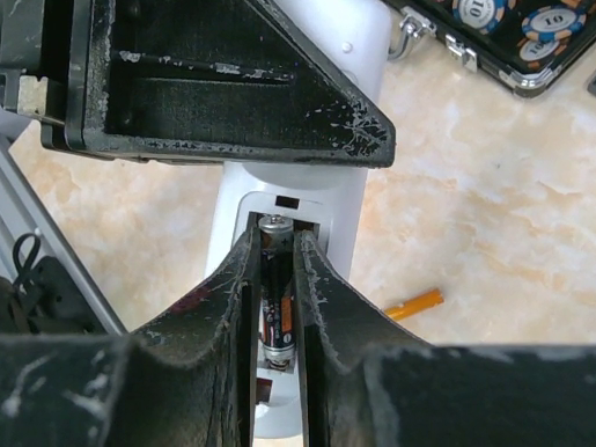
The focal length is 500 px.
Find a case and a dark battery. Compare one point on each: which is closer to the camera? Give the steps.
Case: at (487, 53), depth ≈ 34.4 cm
Dark battery: at (276, 226), depth ≈ 14.5 cm
Comparison: 14.5 < 34.4
Answer: dark battery
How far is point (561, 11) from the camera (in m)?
0.347
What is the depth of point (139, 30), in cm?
13.3
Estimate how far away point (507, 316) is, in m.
0.323
